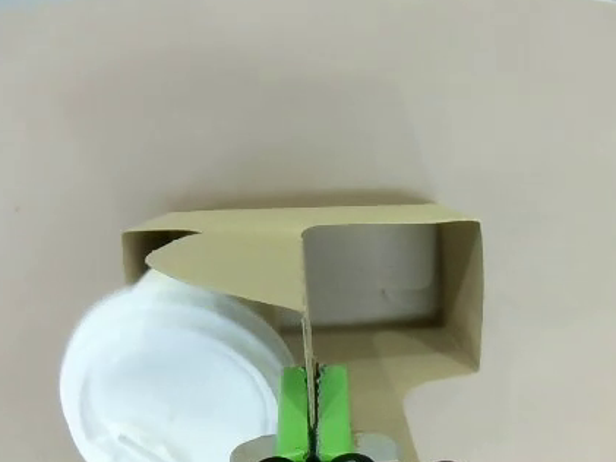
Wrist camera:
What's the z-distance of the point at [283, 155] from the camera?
Approx. 33.5 cm
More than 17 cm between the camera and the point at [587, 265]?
Yes
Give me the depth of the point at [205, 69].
Approx. 32.7 cm
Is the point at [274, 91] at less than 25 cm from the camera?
No
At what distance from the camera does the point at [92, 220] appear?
Approx. 33.9 cm
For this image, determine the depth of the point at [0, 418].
Approx. 35.7 cm
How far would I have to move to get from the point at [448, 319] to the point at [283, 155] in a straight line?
Approx. 15.1 cm
